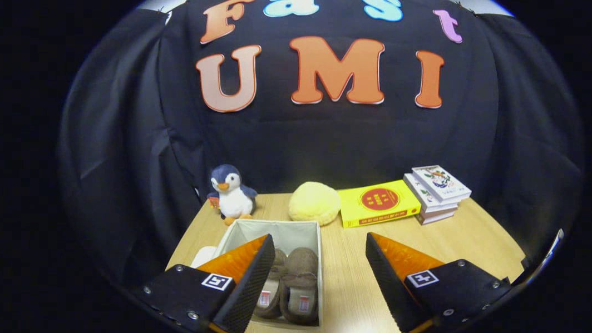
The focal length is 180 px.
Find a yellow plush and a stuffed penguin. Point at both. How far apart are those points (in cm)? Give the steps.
Yellow plush: at (313, 206), depth ≈ 51.5 cm
Stuffed penguin: at (234, 193), depth ≈ 54.8 cm
Difference in the image plane ≈ 26.5 cm
Depth difference = 54.8 − 51.5 = 3.3 cm
Total distance = √(difference in the image plane² + depth difference²) = √(26.5² + 3.3²) = 26.7 cm
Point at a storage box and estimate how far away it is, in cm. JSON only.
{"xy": [296, 234], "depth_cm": 38.6}
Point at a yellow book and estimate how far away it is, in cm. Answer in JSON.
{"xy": [383, 202], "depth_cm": 58.4}
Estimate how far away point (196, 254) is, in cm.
40.5
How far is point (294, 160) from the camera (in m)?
0.78
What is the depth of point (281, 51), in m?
0.56
